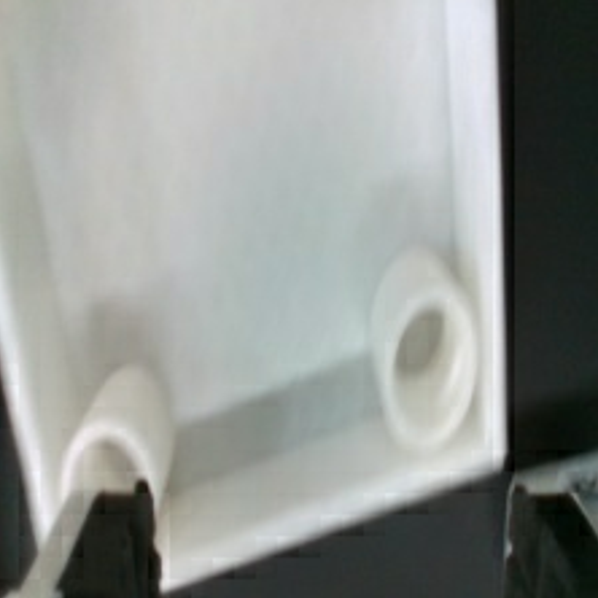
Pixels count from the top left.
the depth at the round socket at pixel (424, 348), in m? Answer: About 0.171 metres
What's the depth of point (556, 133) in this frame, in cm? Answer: About 16.2 centimetres
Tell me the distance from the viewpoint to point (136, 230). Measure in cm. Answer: About 16.1 centimetres
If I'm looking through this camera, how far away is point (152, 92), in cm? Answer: About 15.2 centimetres
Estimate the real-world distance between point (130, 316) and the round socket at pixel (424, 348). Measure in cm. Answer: About 11.6 centimetres
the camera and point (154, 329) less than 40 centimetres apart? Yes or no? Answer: Yes
